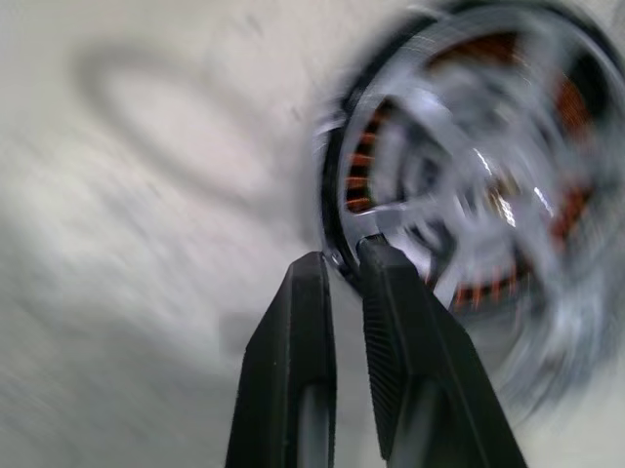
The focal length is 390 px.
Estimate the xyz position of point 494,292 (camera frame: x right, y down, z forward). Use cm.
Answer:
(6.0, 1.9, 12.2)

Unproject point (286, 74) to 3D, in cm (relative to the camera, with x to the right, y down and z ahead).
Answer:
(-0.6, -4.8, 11.6)

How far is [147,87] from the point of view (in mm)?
108

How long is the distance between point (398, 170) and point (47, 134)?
0.100 m

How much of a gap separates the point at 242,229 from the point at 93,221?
43mm

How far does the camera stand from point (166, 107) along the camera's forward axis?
110mm

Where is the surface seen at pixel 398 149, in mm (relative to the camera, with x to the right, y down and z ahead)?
(28, -25, 116)

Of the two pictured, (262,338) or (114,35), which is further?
(114,35)

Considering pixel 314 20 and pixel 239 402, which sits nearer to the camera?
pixel 239 402

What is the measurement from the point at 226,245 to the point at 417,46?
8.2 cm

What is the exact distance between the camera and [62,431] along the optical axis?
12.0 centimetres

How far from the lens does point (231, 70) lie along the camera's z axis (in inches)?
4.43

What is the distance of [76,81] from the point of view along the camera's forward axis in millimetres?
103

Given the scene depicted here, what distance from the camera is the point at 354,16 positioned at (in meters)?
0.114

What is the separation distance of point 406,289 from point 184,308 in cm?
7.7

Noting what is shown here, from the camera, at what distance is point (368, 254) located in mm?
93

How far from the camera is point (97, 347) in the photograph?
0.387ft

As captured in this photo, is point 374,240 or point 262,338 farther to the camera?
point 374,240

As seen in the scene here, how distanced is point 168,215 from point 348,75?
0.069 m

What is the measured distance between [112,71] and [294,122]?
0.171ft

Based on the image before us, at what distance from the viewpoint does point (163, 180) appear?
0.114 m
